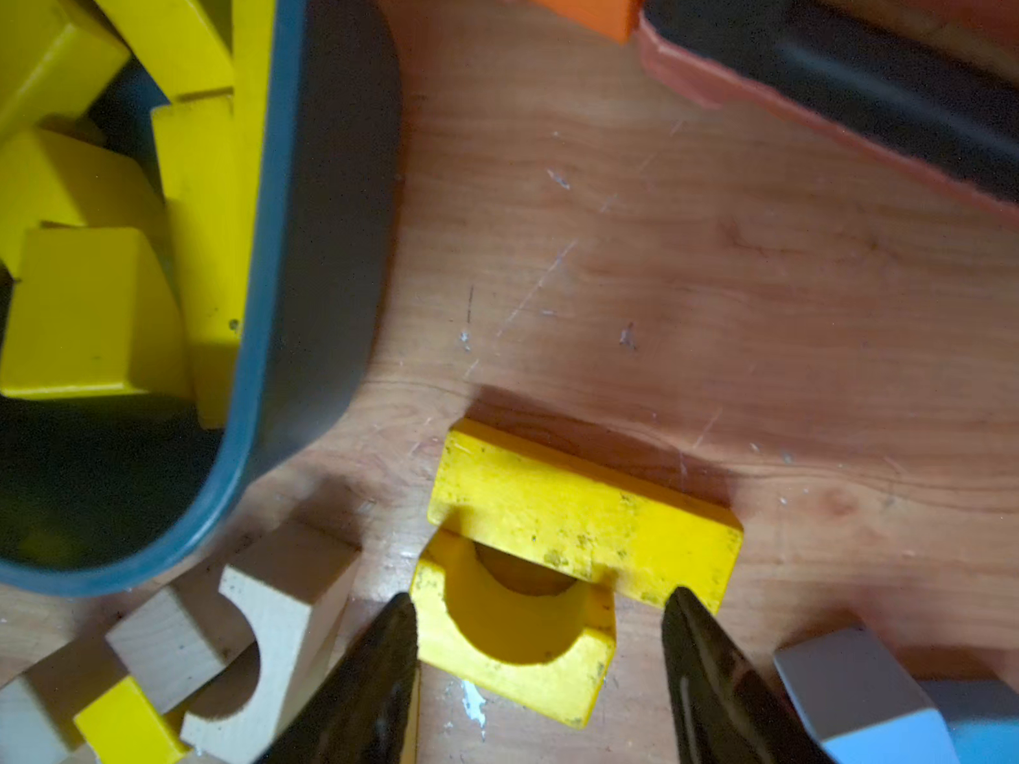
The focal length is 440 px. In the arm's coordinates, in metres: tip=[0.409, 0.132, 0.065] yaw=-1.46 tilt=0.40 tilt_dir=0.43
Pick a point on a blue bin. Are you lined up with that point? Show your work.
Blue bin: pixel (80, 497)
Spot straight below the gripper: (563, 540)
Offset right in the image ≈ -0.120 m
Offset up in the image ≈ 0.017 m
Image right, in the arm's axes = (cos(yaw), sin(yaw)) = (cos(-1.46), sin(-1.46)) = (0.111, -0.994)
Image up, in the arm's axes = (-sin(yaw), cos(yaw)) = (0.994, 0.111)
Move = offset right × image right + offset up × image up = -0.120 × (0.111, -0.994) + 0.017 × (0.994, 0.111) = (0.004, 0.121) m
Goal = tip + move = (0.409, 0.132) + (0.004, 0.121) = (0.413, 0.253) m
Length of the move = √(0.004² + 0.121²) = 0.121 m
Lined up (within 0.02 m)? 0.121 ≥ 0.02, so no
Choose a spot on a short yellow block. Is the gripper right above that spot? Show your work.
Short yellow block: pixel (538, 503)
Spot straight below the gripper: (563, 540)
Offset right in the image ≈ -0.008 m
Offset up in the image ≈ 0.011 m
Image right, in the arm's axes = (cos(yaw), sin(yaw)) = (cos(-1.46), sin(-1.46)) = (0.111, -0.994)
Image up, in the arm's axes = (-sin(yaw), cos(yaw)) = (0.994, 0.111)
Move = offset right × image right + offset up × image up = -0.008 × (0.111, -0.994) + 0.011 × (0.994, 0.111) = (0.010, 0.009) m
Goal = tip + move = (0.409, 0.132) + (0.010, 0.009) = (0.419, 0.141) m
Length of the move = √(0.010² + 0.009²) = 0.013 m
Lined up (within 0.02 m)? 0.013 < 0.02, so yes
